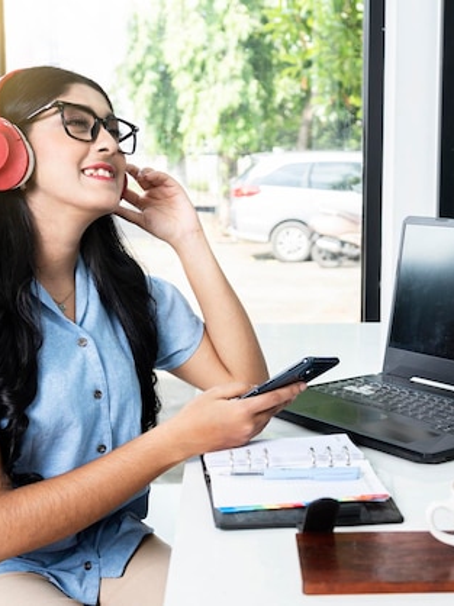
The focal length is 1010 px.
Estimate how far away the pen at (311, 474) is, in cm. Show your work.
Edges: (263, 473), (360, 473)
Physical size parallel to the image plane ~ 11.0 cm
Size in the image = 360 - 263 = 97 px
Depth = focal length * physical size / size in the image = 1010 * 11.0 / 97 = 114.5 cm
